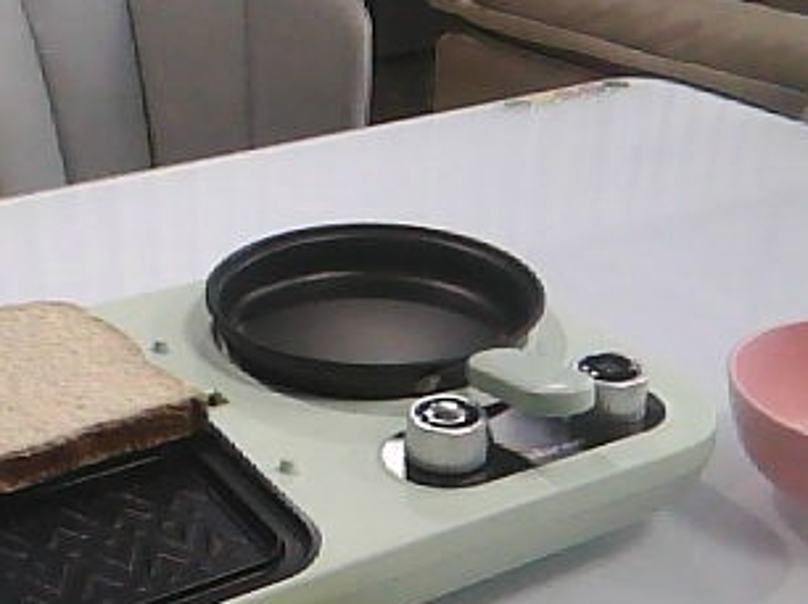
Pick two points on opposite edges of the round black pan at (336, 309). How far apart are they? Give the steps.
True size: about 15.6 cm
Edges: (209, 311), (542, 311)
Apparent size = 542 - 209 = 333 px
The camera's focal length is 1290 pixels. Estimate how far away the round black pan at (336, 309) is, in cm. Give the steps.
Distance = focal length * true size / apparent size = 1290 * 15.6 / 333 = 60.4 cm
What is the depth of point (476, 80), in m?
1.996
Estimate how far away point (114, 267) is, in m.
0.855
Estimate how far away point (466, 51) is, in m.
2.003
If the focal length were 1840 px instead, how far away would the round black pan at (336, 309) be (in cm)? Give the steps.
Distance = focal length * true size / apparent size = 1840 * 15.6 / 333 = 86.2 cm
